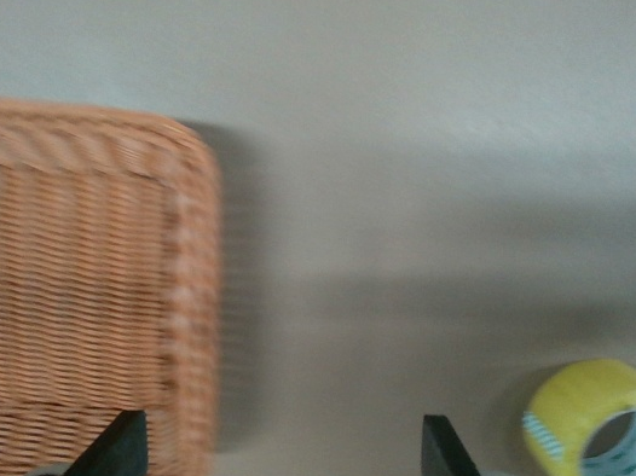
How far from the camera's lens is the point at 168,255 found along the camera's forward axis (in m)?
0.320

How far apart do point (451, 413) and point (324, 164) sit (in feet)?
0.730

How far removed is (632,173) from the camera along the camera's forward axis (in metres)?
0.342

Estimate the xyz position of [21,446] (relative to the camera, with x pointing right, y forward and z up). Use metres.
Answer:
(-0.202, 0.307, -0.142)

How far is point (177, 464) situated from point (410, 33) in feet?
1.051

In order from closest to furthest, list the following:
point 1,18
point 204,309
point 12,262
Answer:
point 204,309
point 1,18
point 12,262

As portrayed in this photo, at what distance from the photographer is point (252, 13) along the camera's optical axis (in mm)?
303

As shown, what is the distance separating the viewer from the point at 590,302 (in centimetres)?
36.1

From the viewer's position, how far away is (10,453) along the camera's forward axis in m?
0.302

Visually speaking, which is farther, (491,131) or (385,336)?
(385,336)

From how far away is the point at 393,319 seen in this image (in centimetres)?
35.0

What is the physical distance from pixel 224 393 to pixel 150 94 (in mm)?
219

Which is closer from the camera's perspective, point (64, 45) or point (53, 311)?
point (64, 45)

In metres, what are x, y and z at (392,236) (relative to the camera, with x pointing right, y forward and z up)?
(0.053, 0.337, 0.001)

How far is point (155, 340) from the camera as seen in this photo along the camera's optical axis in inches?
13.03

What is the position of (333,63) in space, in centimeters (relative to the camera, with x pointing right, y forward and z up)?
(1.0, 31.2, 11.4)

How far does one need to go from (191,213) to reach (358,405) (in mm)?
203

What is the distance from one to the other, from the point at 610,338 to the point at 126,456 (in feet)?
1.229

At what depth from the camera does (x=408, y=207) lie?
33.4 cm

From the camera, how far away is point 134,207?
0.312 metres

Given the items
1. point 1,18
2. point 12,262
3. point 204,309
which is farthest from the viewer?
point 12,262

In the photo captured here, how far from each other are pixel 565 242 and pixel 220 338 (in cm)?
26.6

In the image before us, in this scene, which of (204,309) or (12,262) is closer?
(204,309)
